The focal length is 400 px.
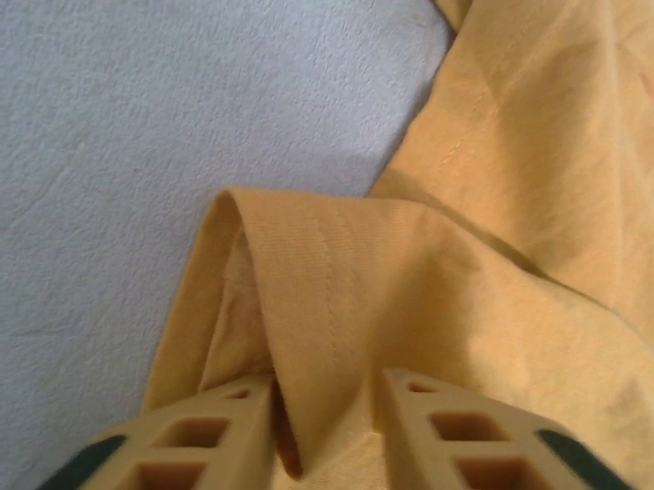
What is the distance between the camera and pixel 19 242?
2.91 inches

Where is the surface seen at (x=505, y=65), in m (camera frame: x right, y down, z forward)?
(0.051, -0.050, 0.111)

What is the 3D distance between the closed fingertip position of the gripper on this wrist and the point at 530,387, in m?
0.06

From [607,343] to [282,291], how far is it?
0.365 feet

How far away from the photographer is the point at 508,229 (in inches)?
4.59

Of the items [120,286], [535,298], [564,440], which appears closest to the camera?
[564,440]

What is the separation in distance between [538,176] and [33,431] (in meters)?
0.14

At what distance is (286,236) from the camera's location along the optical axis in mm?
76

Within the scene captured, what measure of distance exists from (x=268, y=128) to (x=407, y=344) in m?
0.06

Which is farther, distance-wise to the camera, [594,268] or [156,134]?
[594,268]

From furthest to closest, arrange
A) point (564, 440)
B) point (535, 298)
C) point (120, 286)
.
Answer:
1. point (535, 298)
2. point (120, 286)
3. point (564, 440)

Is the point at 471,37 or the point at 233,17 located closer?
the point at 233,17

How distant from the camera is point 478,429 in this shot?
2.81 inches

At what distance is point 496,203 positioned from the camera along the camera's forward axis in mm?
115

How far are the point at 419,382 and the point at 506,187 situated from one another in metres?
0.07

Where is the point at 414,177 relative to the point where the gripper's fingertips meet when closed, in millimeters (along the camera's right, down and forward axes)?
(24, -52, 14)

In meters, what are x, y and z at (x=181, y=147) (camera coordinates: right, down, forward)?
(-0.030, -0.020, 0.085)

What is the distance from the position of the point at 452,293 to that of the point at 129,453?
0.228 feet

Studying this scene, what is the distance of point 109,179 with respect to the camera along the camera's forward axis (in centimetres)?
8.0

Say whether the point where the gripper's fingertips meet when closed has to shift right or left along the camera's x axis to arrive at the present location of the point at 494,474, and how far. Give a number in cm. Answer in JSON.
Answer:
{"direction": "right", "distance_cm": 2.5}

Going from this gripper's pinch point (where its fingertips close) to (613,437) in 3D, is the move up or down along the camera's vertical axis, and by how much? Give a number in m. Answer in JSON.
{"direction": "down", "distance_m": 0.031}

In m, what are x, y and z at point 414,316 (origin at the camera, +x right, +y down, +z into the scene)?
(0.021, 0.017, 0.091)

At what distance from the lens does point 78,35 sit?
0.07 metres

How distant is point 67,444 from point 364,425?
0.06 meters

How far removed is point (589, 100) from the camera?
0.361 feet

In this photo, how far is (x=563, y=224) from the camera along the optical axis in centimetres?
11.6

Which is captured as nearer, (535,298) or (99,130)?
(99,130)
